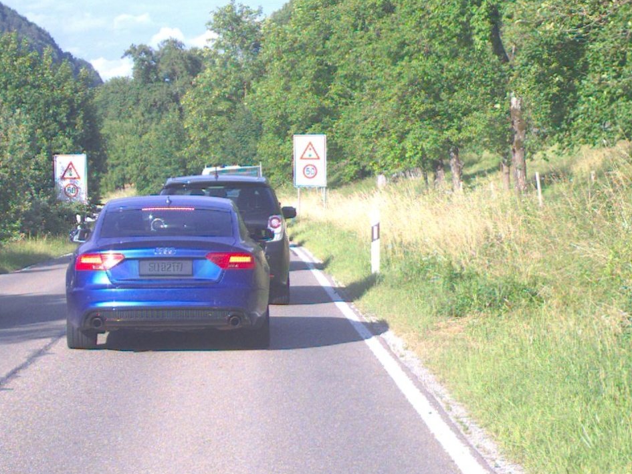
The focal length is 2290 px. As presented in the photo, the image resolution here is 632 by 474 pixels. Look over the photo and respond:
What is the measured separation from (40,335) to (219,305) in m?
3.65

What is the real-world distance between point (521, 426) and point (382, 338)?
820 cm

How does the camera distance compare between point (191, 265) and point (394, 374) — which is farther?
point (191, 265)

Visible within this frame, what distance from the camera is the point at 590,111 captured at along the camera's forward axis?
44.4m

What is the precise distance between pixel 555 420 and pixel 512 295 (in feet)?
38.2

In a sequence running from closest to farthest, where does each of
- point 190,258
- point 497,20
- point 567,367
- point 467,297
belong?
point 567,367
point 190,258
point 467,297
point 497,20

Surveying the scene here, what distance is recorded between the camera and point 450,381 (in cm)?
1767

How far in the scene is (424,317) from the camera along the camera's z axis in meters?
24.2

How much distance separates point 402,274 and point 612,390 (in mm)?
16213

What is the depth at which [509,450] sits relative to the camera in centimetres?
1326

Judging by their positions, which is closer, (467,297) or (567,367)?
(567,367)

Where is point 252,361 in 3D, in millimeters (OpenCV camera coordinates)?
(-529, 1031, 19131)

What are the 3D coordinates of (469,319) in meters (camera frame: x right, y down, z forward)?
(1.56, 0.83, 23.25)

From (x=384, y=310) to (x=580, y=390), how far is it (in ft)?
40.5

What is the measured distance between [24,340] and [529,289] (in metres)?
5.85

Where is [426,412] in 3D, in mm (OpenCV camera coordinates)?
(725, 1148, 15100)

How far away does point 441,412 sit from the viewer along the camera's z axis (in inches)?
597

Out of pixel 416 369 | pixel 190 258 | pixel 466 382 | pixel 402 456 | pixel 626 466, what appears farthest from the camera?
pixel 190 258

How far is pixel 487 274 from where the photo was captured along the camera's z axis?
2713 centimetres

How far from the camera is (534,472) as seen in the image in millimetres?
12190

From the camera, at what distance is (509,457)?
12.9 m

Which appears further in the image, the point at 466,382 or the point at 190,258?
the point at 190,258

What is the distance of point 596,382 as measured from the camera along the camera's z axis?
14.5m
